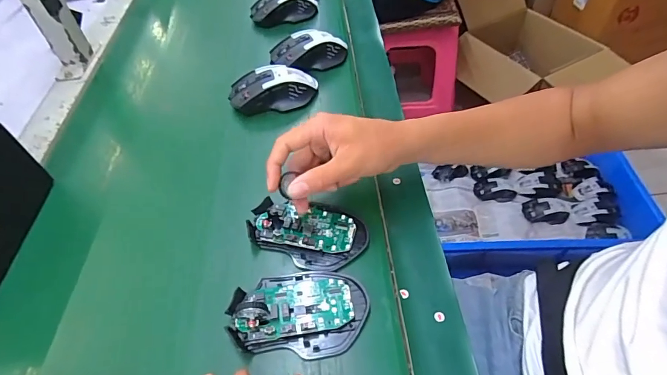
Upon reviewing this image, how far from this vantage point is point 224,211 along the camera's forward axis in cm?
56.6

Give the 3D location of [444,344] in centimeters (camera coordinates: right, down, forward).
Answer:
(9.0, 12.7, 32.1)

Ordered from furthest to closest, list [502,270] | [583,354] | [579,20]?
[579,20] → [502,270] → [583,354]

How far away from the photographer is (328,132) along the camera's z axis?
14.11 inches

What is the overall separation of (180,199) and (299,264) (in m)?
0.260

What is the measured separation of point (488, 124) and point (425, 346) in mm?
220

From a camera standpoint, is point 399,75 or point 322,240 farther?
point 399,75

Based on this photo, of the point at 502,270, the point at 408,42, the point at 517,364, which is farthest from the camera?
the point at 408,42

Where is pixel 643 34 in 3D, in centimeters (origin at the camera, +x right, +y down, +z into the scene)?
(117.7, -58.2, 151.3)

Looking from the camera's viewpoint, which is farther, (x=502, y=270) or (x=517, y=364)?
(x=502, y=270)

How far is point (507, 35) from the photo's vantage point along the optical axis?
1.528m

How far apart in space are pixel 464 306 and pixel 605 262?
0.523 ft

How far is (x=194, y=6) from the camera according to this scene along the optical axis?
3.453 ft

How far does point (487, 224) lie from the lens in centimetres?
103.5

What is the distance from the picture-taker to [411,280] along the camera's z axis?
36.0 cm

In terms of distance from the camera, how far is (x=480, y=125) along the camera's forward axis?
1.294 feet

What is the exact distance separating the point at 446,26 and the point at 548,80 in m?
0.387

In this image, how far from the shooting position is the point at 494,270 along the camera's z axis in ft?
3.153

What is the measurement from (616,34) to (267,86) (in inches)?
63.13

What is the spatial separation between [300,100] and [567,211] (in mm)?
826

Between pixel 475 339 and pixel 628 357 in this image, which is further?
pixel 475 339

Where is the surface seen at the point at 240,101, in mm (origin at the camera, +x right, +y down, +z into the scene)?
(-121, -111, 517)

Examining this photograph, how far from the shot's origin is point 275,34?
0.669m
